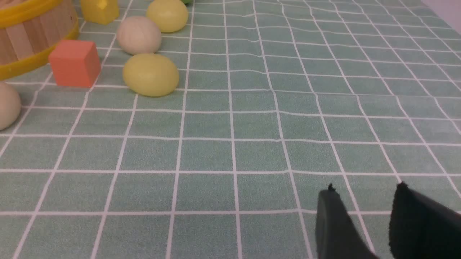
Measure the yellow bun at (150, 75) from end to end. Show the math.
Actual size ≈ 5.6 cm
Opposite edges: (122, 75), (178, 75)
Apparent size = 178 − 122 = 56 px
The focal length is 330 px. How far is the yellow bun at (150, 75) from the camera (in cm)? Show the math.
Distance from the camera = focal length × actual size ÷ apparent size = 330 × 5.6 ÷ 56 = 33.0 cm
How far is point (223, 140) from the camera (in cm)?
30.4
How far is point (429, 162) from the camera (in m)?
0.302
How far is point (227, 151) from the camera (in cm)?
29.4
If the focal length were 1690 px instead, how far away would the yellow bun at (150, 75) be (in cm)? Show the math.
Distance from the camera = focal length × actual size ÷ apparent size = 1690 × 5.6 ÷ 56 = 169.0 cm
